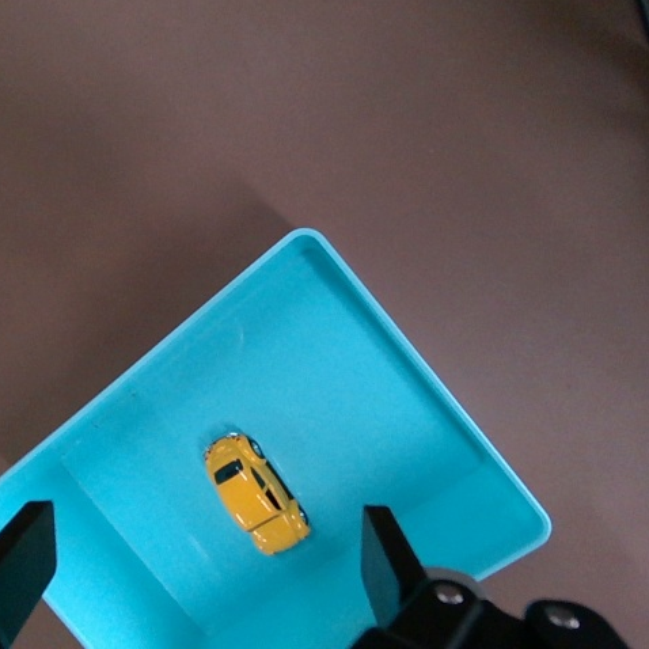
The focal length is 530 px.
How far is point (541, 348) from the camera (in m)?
0.390
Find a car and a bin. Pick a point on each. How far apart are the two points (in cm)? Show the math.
Car: pixel (257, 493), depth ≈ 40.9 cm
Bin: pixel (380, 406), depth ≈ 41.7 cm
Gap in the image plane ≈ 11.9 cm
Depth gap = 41.7 − 40.9 = 0.8 cm
Straight-line distance = √(gap in the image plane² + depth gap²) = √(11.9² + 0.8²) = 11.9 cm
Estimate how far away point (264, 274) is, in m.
0.413
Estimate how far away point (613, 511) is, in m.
0.401
